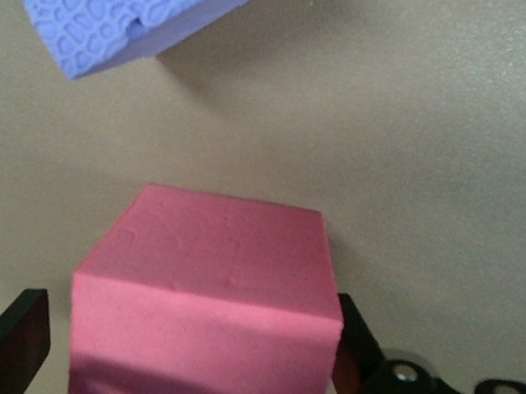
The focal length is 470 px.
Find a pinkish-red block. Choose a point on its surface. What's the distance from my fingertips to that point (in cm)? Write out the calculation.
Where the fingertips would meet: at (187, 316), depth ~ 16.4 cm
Pinkish-red block: at (206, 318), depth ~ 10.1 cm
Ahead = object depth - fingertip depth = 10.1 - 16.4 = -6.3 cm
Right of the fingertips ~ 0.8 cm
Down from the fingertips ~ -2.4 cm
Straight-line distance = sqrt(ahead**2 + right**2 + down**2) = sqrt((-6.3)**2 + 0.8**2 + (-2.4)**2) = 6.8 cm
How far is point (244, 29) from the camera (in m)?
0.143
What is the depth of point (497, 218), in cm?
14.8
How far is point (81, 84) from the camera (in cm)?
15.5
